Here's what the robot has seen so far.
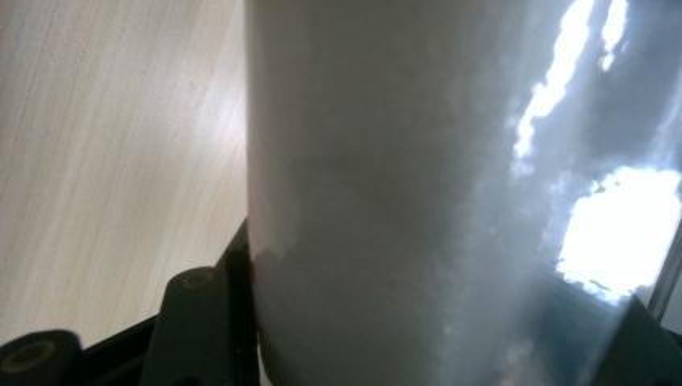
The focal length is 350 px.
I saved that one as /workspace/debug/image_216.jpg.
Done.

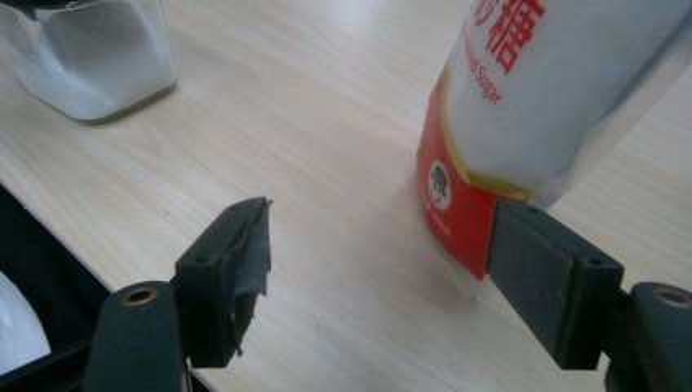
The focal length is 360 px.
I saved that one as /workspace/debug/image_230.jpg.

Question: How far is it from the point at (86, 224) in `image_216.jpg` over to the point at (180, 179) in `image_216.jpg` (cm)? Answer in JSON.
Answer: {"result_cm": 7.5}

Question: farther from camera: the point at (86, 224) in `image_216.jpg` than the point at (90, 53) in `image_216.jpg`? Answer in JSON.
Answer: {"result": true}

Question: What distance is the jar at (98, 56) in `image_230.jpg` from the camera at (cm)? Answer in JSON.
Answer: {"result_cm": 19.7}

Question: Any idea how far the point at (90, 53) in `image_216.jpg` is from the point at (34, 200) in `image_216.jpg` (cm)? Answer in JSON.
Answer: {"result_cm": 6.5}

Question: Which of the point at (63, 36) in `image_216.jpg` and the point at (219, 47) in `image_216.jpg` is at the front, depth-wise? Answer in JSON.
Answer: {"result": "point at (63, 36) in `image_216.jpg`"}

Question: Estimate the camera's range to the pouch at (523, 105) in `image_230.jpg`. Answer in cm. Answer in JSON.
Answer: {"result_cm": 11.0}

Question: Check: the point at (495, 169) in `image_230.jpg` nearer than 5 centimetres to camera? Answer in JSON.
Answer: {"result": false}

